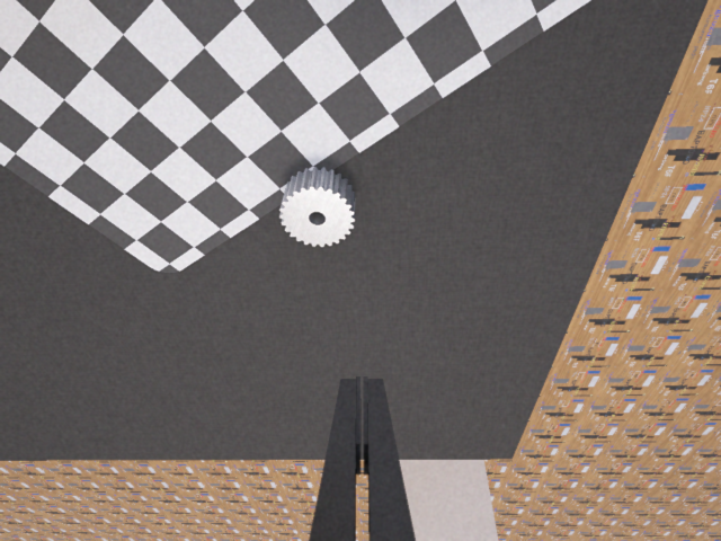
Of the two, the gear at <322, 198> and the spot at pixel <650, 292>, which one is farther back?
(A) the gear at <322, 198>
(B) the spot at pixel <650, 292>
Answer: B
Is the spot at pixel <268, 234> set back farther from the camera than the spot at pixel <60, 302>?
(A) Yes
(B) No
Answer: B
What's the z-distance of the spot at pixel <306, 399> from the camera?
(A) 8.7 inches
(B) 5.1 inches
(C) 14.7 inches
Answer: C
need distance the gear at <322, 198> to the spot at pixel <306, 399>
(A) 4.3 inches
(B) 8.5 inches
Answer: B
